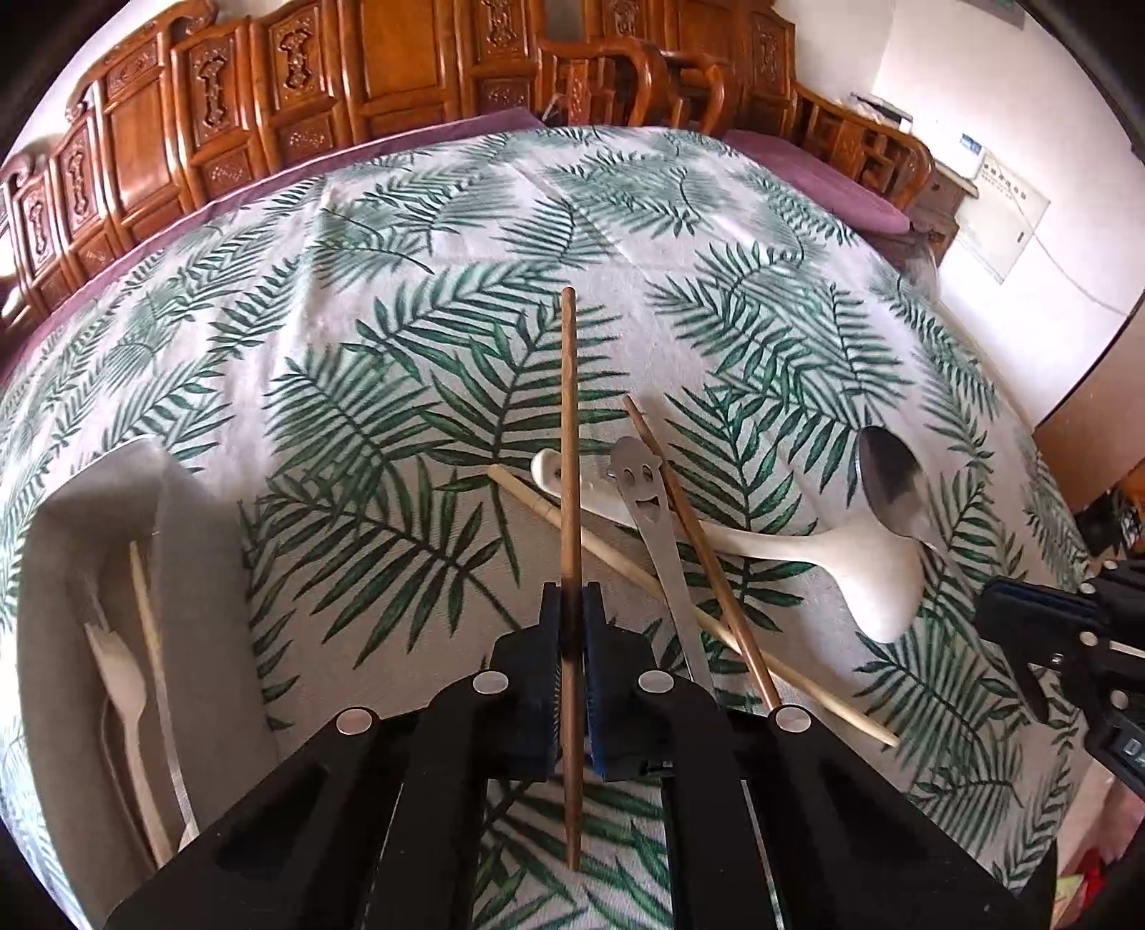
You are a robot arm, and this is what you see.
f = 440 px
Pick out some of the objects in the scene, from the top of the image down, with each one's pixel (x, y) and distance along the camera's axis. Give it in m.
1. purple seat cushion: [859, 207], 0.656 m
2. white ladle: [877, 571], 0.129 m

